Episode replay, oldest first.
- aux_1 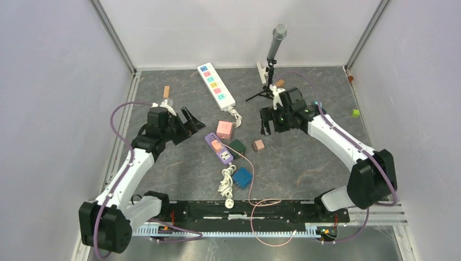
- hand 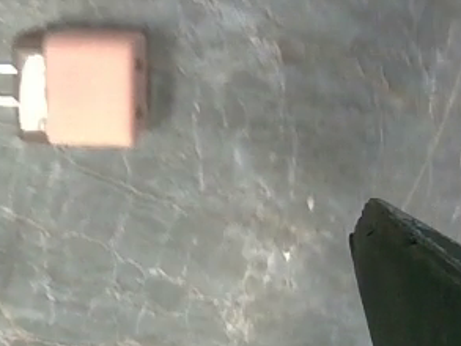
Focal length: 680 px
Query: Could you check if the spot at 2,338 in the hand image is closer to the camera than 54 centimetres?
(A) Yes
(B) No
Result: (A)
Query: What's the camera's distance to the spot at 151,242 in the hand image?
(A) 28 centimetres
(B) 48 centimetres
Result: (A)
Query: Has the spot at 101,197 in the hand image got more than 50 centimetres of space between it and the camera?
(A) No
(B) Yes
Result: (A)
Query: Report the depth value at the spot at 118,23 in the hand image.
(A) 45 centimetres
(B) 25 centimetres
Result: (B)
